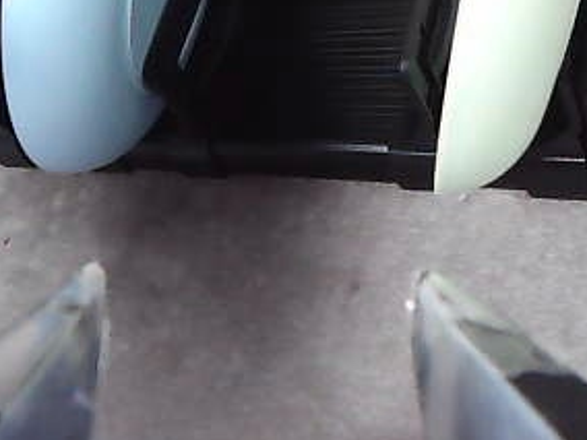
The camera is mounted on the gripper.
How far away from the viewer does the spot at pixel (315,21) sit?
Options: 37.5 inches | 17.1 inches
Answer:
17.1 inches
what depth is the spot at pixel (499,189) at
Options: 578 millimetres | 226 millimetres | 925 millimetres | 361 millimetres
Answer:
361 millimetres
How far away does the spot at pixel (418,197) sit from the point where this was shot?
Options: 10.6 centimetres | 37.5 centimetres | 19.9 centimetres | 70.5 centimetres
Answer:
37.5 centimetres
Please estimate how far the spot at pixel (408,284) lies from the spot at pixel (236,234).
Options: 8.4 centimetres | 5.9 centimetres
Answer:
8.4 centimetres
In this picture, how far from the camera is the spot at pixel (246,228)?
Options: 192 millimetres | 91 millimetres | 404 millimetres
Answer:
404 millimetres
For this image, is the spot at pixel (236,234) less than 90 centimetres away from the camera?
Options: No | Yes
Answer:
Yes
